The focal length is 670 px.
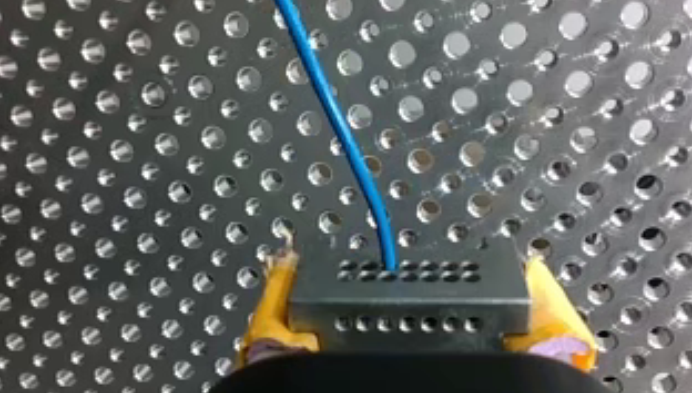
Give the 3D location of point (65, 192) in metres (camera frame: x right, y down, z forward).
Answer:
(-0.117, -0.002, 0.291)

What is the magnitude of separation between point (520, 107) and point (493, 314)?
140 millimetres

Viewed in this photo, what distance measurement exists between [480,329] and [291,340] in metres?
0.032

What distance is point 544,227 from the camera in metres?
0.246

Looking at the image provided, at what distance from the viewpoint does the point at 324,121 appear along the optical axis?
254 millimetres

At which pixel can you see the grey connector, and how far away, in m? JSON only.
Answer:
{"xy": [409, 283], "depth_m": 0.116}

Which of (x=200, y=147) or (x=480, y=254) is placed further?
(x=200, y=147)

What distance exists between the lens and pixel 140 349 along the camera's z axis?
1.004 ft

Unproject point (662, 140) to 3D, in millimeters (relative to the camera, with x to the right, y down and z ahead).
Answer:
(111, -19, 227)

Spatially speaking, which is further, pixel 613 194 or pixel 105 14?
pixel 105 14

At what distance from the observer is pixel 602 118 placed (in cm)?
23.0

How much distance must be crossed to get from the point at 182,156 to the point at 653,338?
197mm

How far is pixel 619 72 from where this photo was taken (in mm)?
224

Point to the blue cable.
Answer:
(336,116)

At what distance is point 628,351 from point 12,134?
26.4cm

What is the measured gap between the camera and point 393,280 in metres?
0.119

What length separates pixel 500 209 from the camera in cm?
24.8

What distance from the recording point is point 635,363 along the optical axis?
0.256 meters

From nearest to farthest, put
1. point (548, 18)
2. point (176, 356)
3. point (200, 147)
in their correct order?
point (548, 18)
point (200, 147)
point (176, 356)
